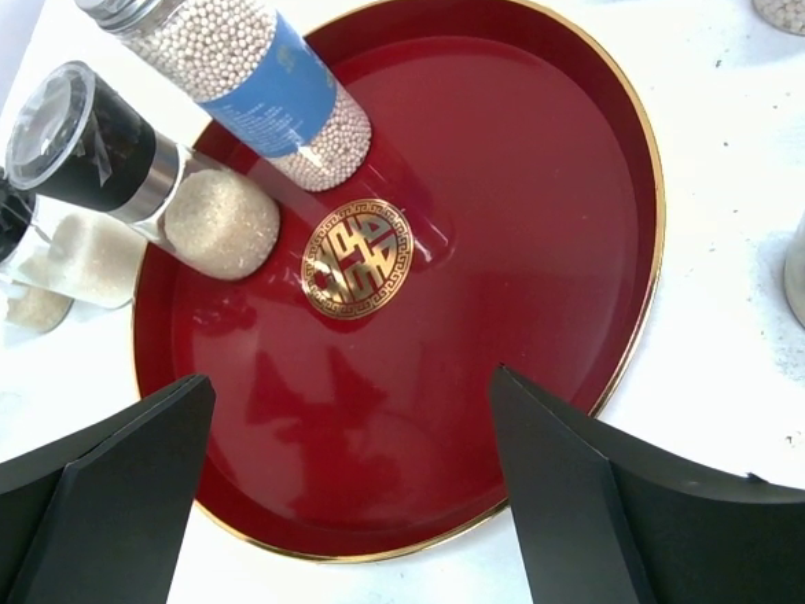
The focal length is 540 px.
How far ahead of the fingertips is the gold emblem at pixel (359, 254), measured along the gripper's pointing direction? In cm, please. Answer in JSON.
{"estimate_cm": 13.3}
